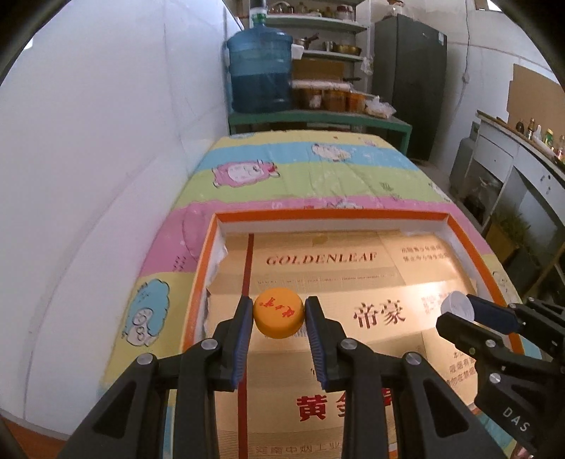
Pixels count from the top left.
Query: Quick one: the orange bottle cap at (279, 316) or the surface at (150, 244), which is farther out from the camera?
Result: The surface at (150, 244)
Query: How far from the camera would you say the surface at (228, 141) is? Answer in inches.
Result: Approx. 20.4 inches
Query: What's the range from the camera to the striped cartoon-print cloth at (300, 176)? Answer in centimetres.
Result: Approx. 34.6 centimetres
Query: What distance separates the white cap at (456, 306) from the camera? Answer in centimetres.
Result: Approx. 11.1 centimetres
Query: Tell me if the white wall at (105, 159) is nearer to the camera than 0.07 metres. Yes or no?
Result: No
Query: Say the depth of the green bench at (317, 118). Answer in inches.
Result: Approx. 29.6 inches
